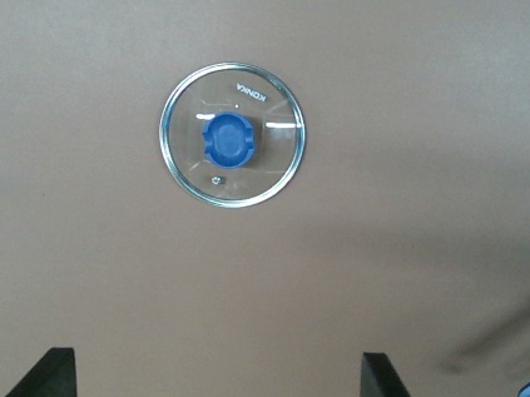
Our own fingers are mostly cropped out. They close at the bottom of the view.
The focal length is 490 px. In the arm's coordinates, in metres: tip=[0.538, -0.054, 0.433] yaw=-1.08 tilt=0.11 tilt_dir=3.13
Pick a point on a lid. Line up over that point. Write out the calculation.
Lid: at (234, 135)
Where the gripper would land: (260, 181)
Error right in the picture: about -0.025 m
Error up in the picture: about 0.060 m
Picture right, in the arm's axes = (cos(yaw), sin(yaw)) = (cos(-1.08), sin(-1.08)) = (0.471, -0.882)
Picture up, in the arm's axes = (-sin(yaw), cos(yaw)) = (0.882, 0.471)
Move = error right * picture right + error up * picture up = -0.025 * (0.471, -0.882) + 0.060 * (0.882, 0.471) = (0.041, 0.050) m
New position = tip + move = (0.538, -0.054) + (0.041, 0.050) = (0.579, -0.004) m
Distance to move = sqrt(0.041^2 + 0.050^2) = 0.065 m
Already lined up (within 0.02 m)? 0.065 >= 0.02, so no
